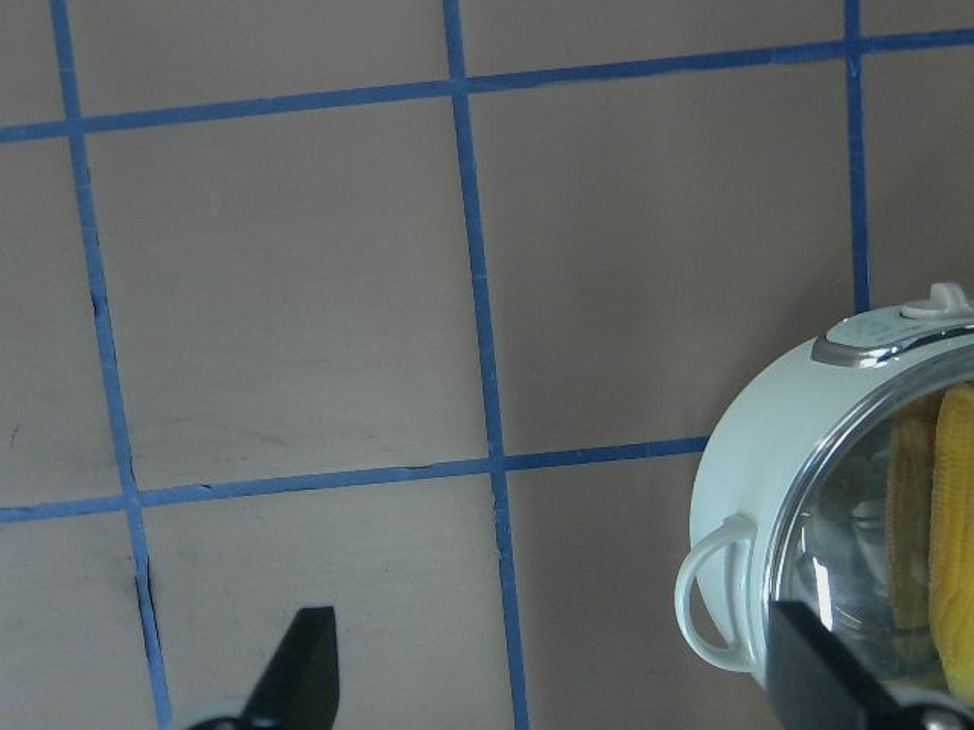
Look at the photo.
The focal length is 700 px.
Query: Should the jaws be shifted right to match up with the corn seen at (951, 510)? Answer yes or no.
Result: yes
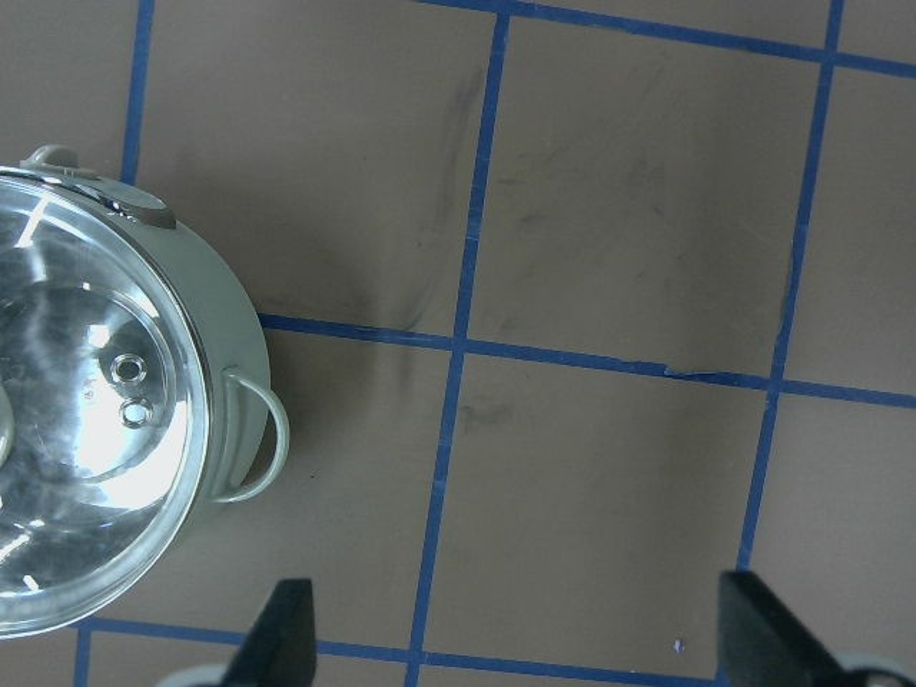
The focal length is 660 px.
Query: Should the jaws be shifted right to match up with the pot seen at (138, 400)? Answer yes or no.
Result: no
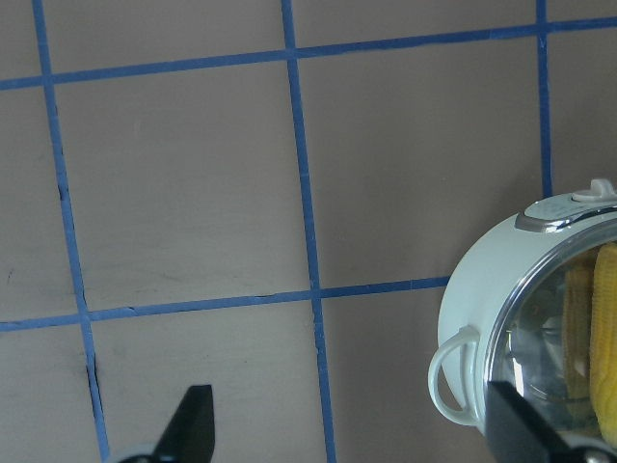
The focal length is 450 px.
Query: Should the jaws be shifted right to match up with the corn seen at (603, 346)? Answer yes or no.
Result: yes
